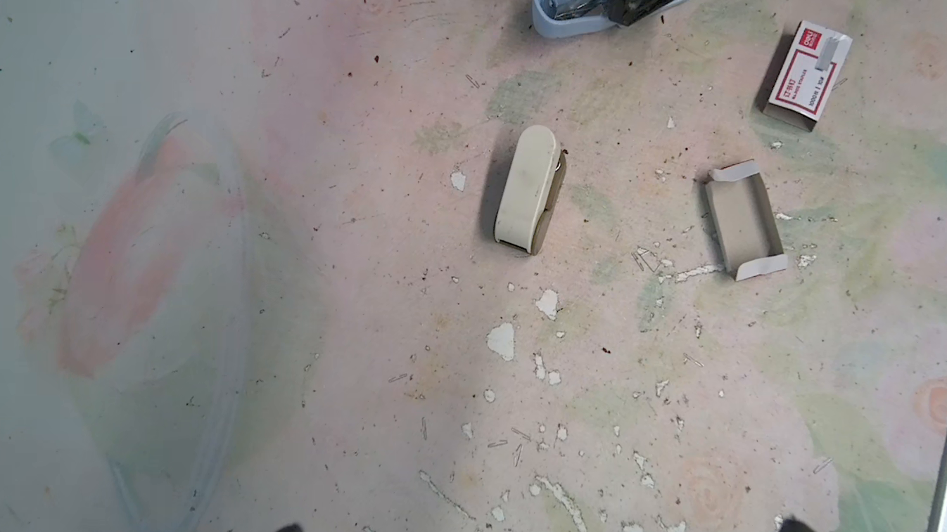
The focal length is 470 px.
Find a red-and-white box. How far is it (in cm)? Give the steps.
Position in the image: (820, 48)
Endpoints: (783, 64), (834, 86)
Size in pixels = sqrt((834 - 783)**2 + (86 - 64)**2) = 56 px
True size ~ 3.1 cm
Distance from the camera = focal length * true size / size in pixels = 470 * 3.1 / 56 = 26.0 cm
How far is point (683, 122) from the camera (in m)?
0.292
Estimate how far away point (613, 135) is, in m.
0.297
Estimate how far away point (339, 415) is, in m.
0.297
